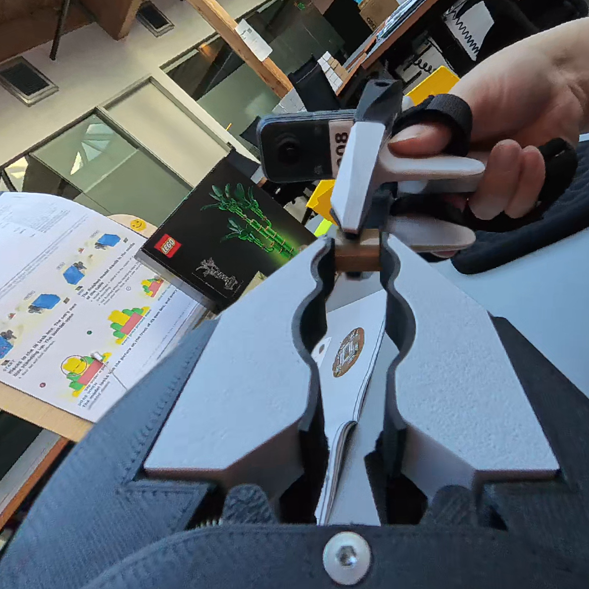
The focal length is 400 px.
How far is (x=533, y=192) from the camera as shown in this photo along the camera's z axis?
0.194m

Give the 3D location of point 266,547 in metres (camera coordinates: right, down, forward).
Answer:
(-0.003, 0.032, 0.054)

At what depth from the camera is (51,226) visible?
2.348 feet

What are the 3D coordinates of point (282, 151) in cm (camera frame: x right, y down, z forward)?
(-0.5, -9.8, 27.3)

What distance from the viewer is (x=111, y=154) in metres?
4.948

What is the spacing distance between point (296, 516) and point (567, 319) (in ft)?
0.950

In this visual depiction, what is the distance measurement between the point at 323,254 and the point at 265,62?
5.330 metres

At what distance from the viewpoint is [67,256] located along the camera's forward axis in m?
0.697

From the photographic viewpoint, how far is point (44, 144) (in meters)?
4.556

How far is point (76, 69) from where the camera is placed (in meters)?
4.934

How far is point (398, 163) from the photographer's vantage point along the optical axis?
0.164m

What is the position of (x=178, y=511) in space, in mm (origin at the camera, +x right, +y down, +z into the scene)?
(-16, 31, 64)

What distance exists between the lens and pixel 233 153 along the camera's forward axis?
395.8 cm

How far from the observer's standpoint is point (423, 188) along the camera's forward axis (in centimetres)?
20.5
